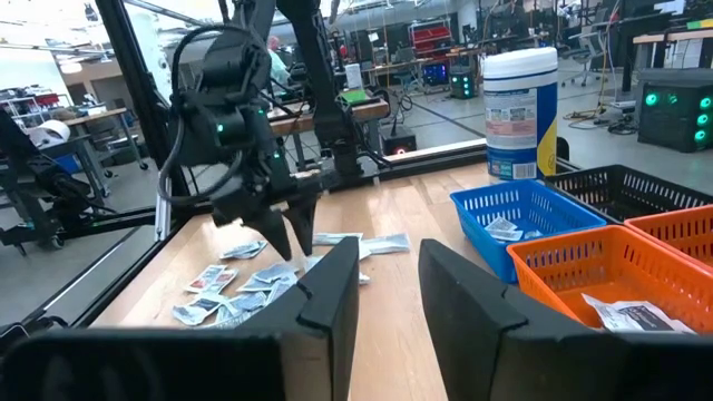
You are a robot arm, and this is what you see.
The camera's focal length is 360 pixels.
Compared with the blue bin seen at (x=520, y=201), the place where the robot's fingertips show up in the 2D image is lower.
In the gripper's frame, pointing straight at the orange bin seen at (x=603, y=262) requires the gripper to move down.
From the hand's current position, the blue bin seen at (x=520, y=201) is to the right.
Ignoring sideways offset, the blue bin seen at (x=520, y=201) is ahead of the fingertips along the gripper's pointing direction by 0.37 m.
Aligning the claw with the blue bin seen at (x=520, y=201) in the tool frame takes 0.22 m to the right and 0.12 m down.
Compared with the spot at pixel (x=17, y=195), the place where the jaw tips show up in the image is lower.
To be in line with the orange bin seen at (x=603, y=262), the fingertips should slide 0.24 m to the right.
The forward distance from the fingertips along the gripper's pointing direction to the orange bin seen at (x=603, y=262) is 0.22 m.
